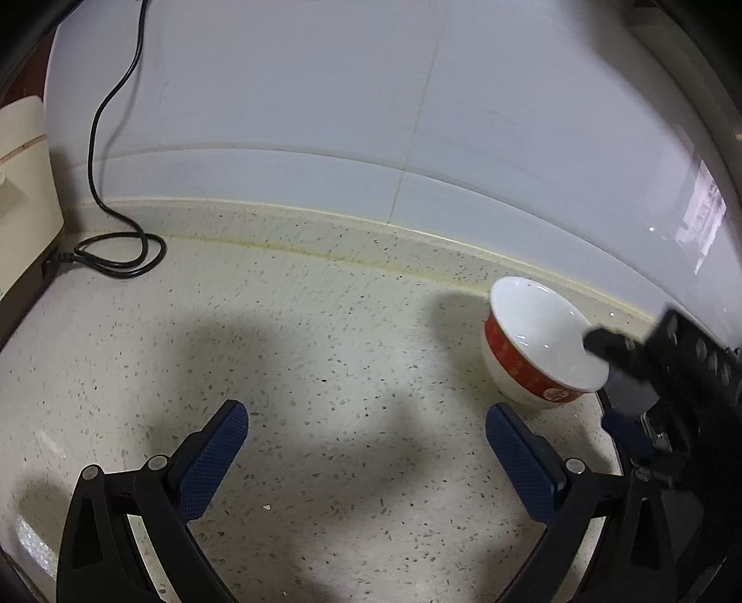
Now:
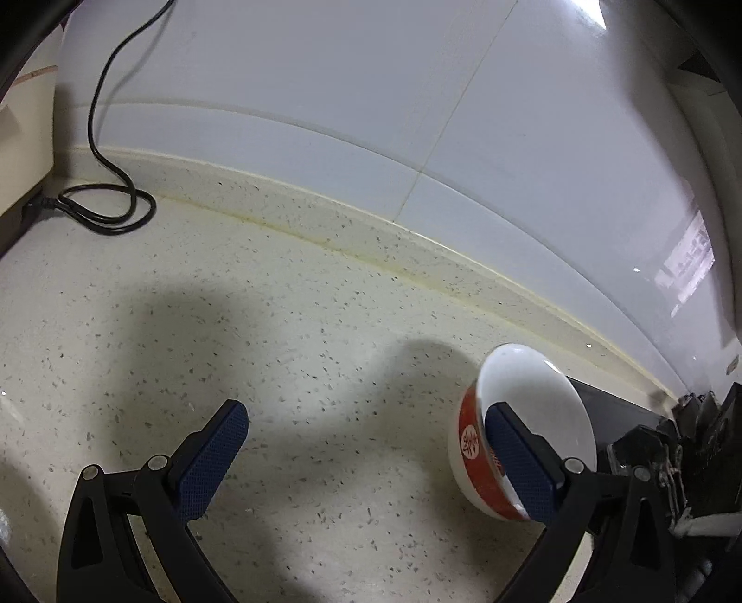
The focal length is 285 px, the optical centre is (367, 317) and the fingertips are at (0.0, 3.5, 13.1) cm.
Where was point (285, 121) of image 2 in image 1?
[267, 148]
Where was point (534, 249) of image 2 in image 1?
[533, 223]
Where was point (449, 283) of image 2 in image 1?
[454, 273]
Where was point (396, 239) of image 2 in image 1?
[393, 239]
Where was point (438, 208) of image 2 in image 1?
[428, 201]
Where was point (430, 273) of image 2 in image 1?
[434, 266]
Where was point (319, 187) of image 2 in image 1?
[311, 203]
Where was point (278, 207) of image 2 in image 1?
[277, 228]
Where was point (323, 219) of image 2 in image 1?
[321, 232]
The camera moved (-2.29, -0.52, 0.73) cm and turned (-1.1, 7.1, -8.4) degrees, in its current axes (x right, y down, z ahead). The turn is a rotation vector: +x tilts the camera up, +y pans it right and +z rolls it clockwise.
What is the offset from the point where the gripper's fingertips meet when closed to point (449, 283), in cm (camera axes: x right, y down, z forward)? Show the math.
Same point in image 1: (454, 273)
Lens distortion: small
Without the rotation = (454, 273) rotated by (1.1, -7.1, 8.4) degrees = (423, 279)
Shift in x = 423 - 449 = -26 px
Pixels from centre = 423 - 367 = 56 px
Depth = (focal length × move right - pixels from centre × move ahead) / shift = (285 × (-2.29) - 56 × 0.73) / (-26) = (-652.65 - 40.88) / (-26) = -693.53 / (-26) = 26.7 cm
Right of the camera ≈ 7.9 cm
Down from the camera ≈ -3.3 cm
From the fingertips = (right, down, depth) - fingertips = (7.9, -3.3, 26.7) - (0.0, 3.5, 13.1) = (7.9, -6.8, 13.6) cm
Between the fingers? no
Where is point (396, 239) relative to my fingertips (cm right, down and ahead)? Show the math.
Same point in image 1: (393, 239)
Lens distortion: small
Without the rotation = (393, 239) rotated by (1.1, -7.1, 8.4) degrees = (369, 236)
Shift in x = 369 - 396 = -27 px
Pixels from centre = 369 - 367 = 2 px
Depth = (focal length × move right - pixels from centre × move ahead) / shift = (285 × (-2.29) - 2 × 0.73) / (-27) = (-652.65 - 1.46) / (-27) = -654.11 / (-27) = 24.2 cm
Right of the camera ≈ 2.5 cm
Down from the camera ≈ -6.8 cm
From the fingertips = (right, down, depth) - fingertips = (2.5, -6.8, 24.2) - (0.0, 3.5, 13.1) = (2.5, -10.3, 11.1) cm
Between the fingers? no
